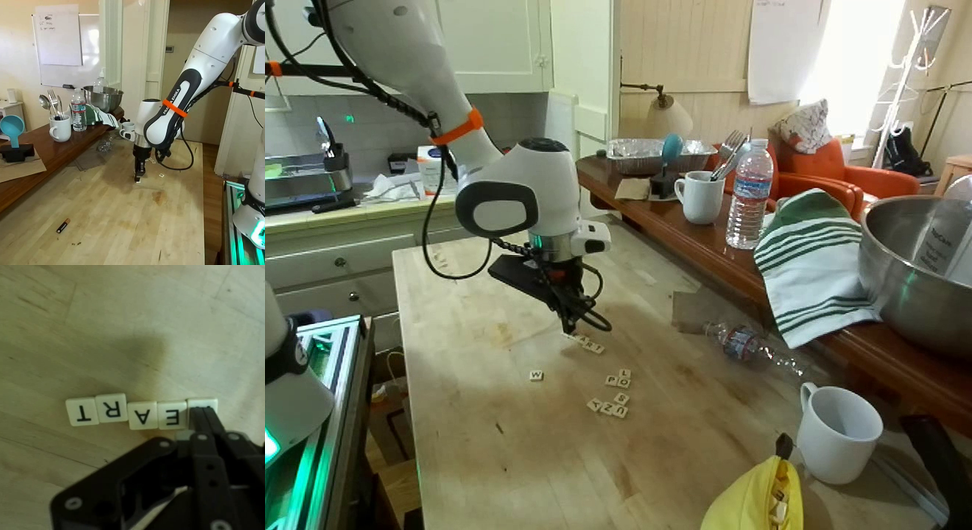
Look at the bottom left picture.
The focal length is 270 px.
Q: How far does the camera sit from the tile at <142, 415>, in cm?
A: 17.5 cm
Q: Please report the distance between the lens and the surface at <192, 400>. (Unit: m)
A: 0.168 m
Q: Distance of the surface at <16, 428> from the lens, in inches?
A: 7.3 in
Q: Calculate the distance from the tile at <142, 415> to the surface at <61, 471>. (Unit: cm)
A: 7.7 cm
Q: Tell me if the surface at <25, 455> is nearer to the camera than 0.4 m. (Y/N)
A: Y
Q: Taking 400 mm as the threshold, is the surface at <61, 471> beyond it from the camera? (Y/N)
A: N
